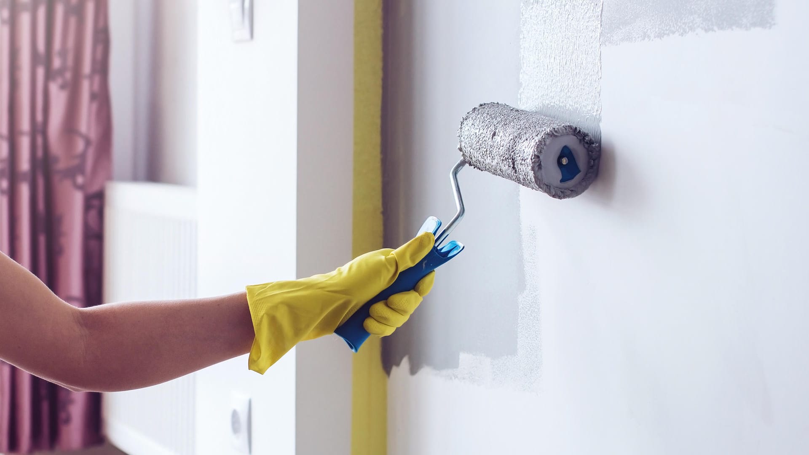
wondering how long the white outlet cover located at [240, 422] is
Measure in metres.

0.075

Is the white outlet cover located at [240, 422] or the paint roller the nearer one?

paint roller

